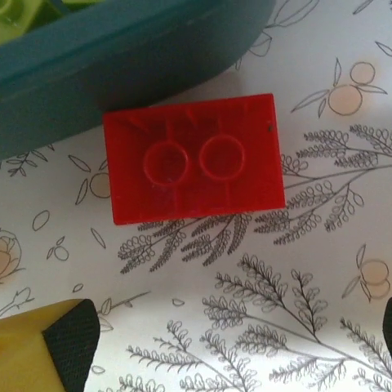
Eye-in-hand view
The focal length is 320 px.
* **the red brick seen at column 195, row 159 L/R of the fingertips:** Left.
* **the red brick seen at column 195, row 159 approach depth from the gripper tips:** 16mm.
